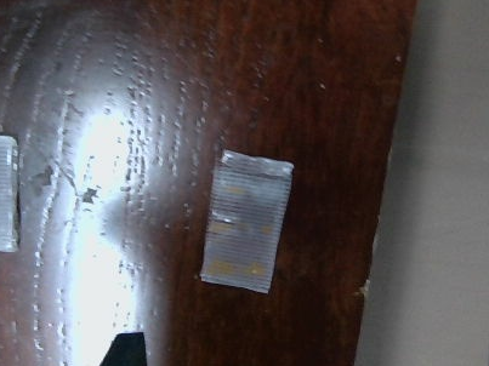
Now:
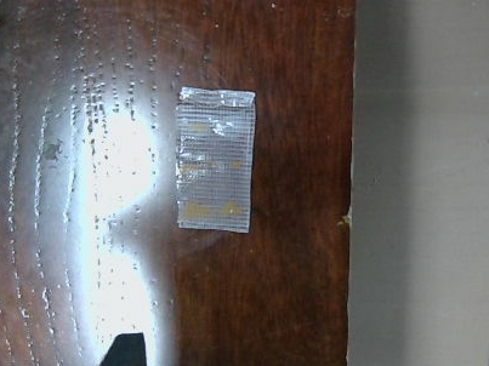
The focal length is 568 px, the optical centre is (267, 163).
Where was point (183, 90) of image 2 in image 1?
[225, 153]
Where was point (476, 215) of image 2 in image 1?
[469, 273]
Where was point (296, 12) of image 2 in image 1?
[342, 95]
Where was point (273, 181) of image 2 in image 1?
[299, 249]
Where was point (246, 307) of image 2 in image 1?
[257, 364]
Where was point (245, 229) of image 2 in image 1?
[265, 290]
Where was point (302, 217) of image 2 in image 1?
[322, 286]
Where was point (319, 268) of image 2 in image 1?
[331, 335]
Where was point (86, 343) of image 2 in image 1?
out of view
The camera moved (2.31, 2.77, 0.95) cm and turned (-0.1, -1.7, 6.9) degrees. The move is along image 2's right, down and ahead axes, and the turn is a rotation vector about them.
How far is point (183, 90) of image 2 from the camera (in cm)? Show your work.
Same point in image 1: (225, 153)
Lens distortion: small
With the camera's turn undone = (225, 153) rotated by (0.1, 1.7, -6.9) degrees = (241, 156)
Shift in y = 156 - 90 = 66 px
Pixels from centre = 156 - 163 = -7 px
Depth = (focal length * move down - pixels from centre * move ahead) / shift = (568 * 2.77 - (-7) * 0.95) / 66 = (1573.36 - (-6.65)) / 66 = 1580.01 / 66 = 23.9 cm
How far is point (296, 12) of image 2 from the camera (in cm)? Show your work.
Same point in image 1: (342, 95)
Lens distortion: small
With the camera's turn undone = (342, 95) rotated by (0.1, 1.7, -6.9) degrees = (350, 84)
Shift in y = 84 - 12 = 72 px
Pixels from centre = 84 - 163 = -79 px
Depth = (focal length * move down - pixels from centre * move ahead) / shift = (568 * 2.77 - (-79) * 0.95) / 72 = (1573.36 - (-75.05)) / 72 = 1648.41 / 72 = 22.9 cm
